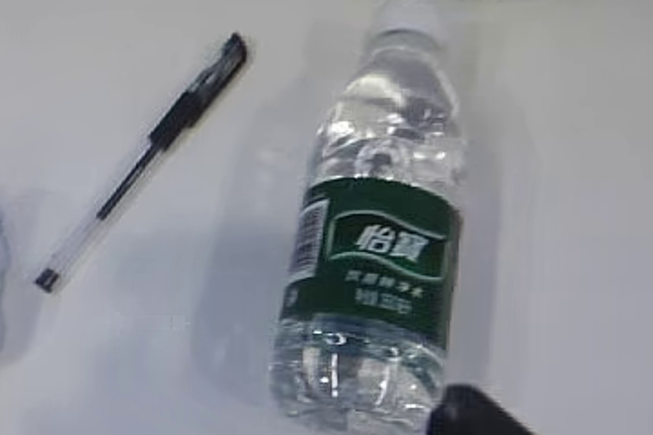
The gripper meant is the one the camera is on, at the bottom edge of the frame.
The bottle at (385,254), relative to the gripper: left side or right side? Reply in plain English.
Going by the photo, right.
The bottle at (385,254): still ahead of the fingertips after they advance 120 millimeters in the direction they face? True or false?
True
